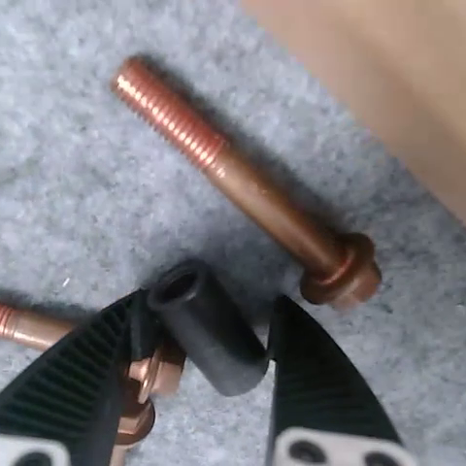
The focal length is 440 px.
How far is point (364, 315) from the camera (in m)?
0.119
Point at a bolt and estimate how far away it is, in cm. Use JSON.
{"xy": [342, 274], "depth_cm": 9.7}
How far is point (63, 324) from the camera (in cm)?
11.5
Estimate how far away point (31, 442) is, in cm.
7.4
